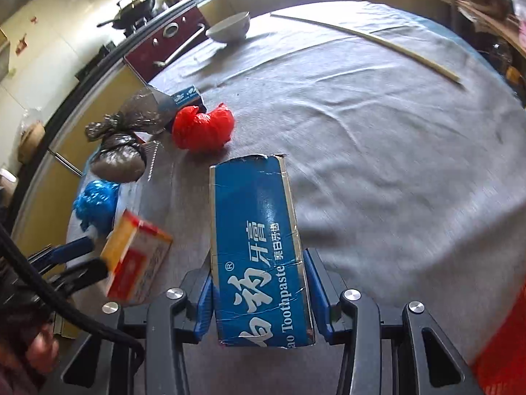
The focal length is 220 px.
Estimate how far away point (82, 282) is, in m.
0.11
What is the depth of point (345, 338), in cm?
6.1
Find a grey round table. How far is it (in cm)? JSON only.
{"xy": [402, 154], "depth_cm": 15.5}
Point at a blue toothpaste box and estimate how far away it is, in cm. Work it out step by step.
Location: (257, 249)
Edge pixels: (210, 260), (302, 247)
Span in pixels = sqrt((302 - 210)^2 + (260 - 247)^2) = 93 px
Actual span: about 4.1 cm
Depth = focal length * actual span / span in pixels = 220 * 4.1 / 93 = 9.7 cm
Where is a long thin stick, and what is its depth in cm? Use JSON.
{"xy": [367, 36], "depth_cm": 26.0}
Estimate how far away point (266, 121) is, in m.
0.24
